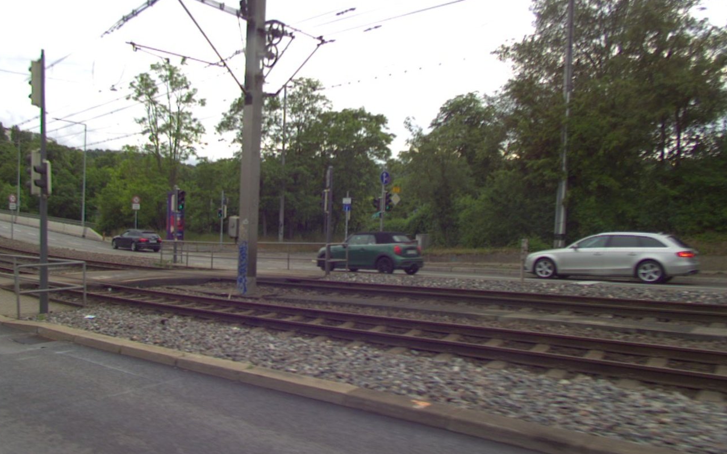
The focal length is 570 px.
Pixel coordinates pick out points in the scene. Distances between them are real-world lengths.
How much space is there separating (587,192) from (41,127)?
811 inches

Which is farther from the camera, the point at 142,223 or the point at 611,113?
the point at 142,223

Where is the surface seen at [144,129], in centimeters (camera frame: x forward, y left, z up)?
(4808, 1930, 843)

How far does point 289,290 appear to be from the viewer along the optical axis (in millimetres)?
14193

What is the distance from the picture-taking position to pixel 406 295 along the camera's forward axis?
12.1m

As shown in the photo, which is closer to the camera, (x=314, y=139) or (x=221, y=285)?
(x=221, y=285)

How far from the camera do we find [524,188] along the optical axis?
25.6 m

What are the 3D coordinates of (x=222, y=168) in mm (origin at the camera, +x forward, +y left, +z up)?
(53885, 13691, 5491)

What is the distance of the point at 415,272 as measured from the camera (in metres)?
17.8

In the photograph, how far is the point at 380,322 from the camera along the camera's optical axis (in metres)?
9.52

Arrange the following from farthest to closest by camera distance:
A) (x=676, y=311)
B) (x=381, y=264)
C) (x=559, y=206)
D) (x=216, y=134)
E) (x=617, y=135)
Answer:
(x=216, y=134) → (x=559, y=206) → (x=617, y=135) → (x=381, y=264) → (x=676, y=311)

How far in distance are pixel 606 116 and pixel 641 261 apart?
800 cm

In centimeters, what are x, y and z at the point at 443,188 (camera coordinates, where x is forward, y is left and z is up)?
(2816, -378, 181)

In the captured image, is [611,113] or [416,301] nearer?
[416,301]

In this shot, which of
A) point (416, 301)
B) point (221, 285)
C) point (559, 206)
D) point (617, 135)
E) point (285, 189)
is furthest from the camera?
point (285, 189)

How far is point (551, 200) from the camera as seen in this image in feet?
78.4

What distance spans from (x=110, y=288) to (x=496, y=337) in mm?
11343

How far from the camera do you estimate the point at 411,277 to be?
58.0 feet

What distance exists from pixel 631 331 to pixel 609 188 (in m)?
16.7

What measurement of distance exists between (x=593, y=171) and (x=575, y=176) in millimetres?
1693

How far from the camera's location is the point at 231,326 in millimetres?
9481

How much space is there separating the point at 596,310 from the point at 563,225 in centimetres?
1406

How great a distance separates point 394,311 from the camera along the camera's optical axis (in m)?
10.6
